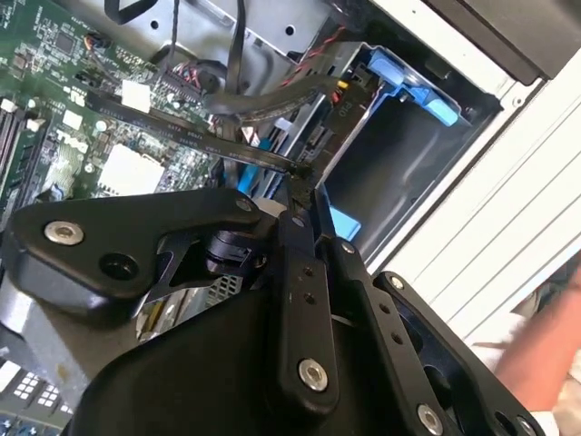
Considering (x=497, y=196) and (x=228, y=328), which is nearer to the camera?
(x=228, y=328)

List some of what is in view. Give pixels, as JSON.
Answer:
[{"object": "black disk wire", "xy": [245, 155]}]

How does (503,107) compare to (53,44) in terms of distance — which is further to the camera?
(53,44)

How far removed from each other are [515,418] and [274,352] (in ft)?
0.19

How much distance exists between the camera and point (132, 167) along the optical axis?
0.30 meters

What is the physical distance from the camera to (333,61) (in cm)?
19.7

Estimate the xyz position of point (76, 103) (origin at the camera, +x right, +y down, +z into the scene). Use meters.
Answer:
(-0.172, -0.092, 0.288)

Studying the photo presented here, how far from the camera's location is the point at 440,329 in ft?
0.33

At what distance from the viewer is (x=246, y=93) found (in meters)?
0.30

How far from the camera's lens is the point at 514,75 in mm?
149

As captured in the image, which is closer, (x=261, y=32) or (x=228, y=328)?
(x=228, y=328)

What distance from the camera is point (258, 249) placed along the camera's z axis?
0.11 meters

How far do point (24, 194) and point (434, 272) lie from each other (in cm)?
41.6

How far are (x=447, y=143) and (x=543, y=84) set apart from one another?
49 millimetres

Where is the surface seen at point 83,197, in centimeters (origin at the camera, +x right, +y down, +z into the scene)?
(-18.8, -1.8, 32.3)

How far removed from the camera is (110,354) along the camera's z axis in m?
0.06

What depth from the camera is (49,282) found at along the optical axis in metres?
0.06

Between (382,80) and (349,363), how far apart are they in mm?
132
